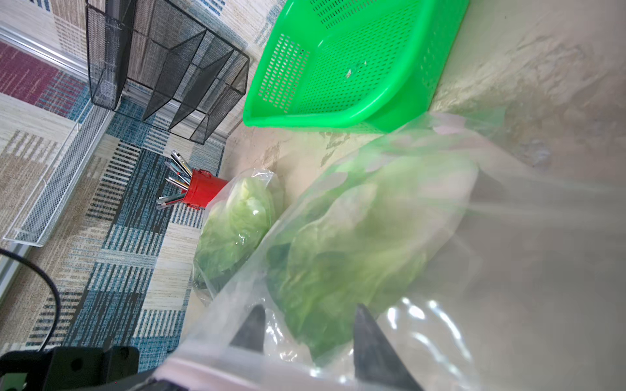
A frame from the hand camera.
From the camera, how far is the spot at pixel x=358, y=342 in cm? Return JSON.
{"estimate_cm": 8.8}
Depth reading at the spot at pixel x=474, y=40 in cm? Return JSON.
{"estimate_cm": 22.8}
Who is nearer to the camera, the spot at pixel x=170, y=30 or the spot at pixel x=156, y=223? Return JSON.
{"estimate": "spot at pixel x=170, y=30"}
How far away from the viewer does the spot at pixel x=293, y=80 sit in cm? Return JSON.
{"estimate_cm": 48.0}
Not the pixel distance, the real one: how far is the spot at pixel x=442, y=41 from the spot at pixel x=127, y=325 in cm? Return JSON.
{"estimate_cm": 92.8}
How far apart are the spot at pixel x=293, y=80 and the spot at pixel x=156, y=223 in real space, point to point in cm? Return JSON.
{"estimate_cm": 63.1}
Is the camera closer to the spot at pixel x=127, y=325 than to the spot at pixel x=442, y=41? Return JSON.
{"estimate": false}
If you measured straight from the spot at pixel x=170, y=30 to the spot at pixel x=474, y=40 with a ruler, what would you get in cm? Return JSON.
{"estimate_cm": 68.7}
